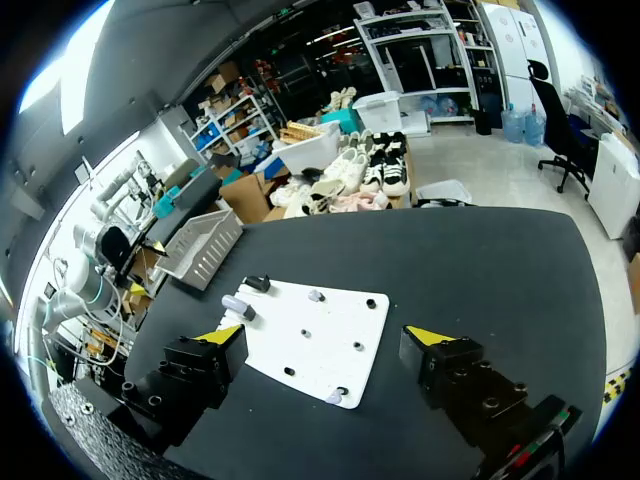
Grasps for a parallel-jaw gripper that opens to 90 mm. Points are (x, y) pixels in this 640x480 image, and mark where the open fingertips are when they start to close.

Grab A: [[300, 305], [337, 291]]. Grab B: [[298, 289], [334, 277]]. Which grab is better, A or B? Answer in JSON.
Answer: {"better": "A", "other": "misses"}

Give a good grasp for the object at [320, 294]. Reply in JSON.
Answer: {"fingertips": [[315, 288], [321, 309]]}

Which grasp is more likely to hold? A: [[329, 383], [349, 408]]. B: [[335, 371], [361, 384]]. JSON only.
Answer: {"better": "A", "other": "misses"}

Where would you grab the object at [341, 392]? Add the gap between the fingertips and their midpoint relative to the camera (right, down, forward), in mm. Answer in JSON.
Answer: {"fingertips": [[326, 388], [352, 402]], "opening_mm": 37, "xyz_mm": [17, 169, 205]}

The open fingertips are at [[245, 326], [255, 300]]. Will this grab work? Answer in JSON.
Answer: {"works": true}

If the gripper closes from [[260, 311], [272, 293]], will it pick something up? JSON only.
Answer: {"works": false, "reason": "finger_hits_object"}

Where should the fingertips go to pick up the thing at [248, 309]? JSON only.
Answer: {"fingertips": [[237, 321], [248, 300]]}

